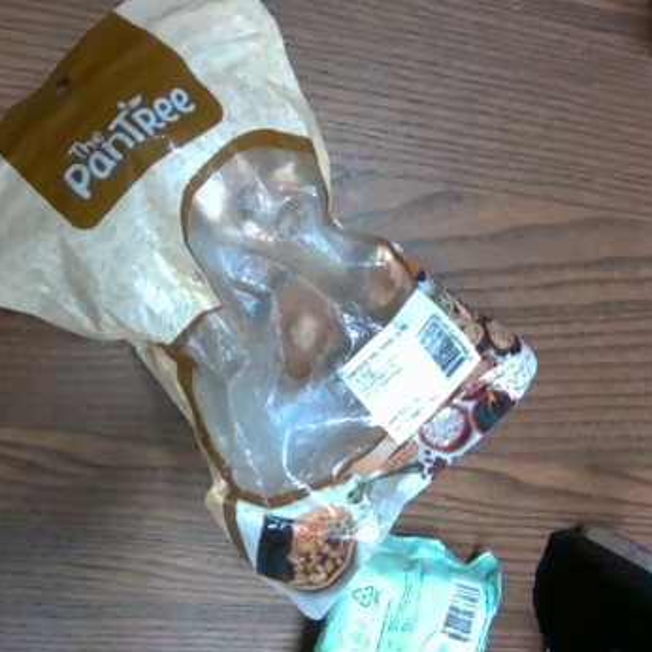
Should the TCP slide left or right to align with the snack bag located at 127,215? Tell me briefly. From what I can see, left.
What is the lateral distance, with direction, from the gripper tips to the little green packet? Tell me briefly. From here, 75 mm to the right.
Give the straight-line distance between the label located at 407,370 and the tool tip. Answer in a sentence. The label located at 407,370 is 154 mm away.
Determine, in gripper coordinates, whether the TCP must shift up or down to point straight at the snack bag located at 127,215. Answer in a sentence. Go up.
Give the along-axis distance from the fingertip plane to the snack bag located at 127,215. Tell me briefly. The snack bag located at 127,215: 126 mm.
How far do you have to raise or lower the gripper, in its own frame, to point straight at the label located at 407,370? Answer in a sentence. The gripper should go 40 mm down.
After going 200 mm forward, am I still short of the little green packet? No
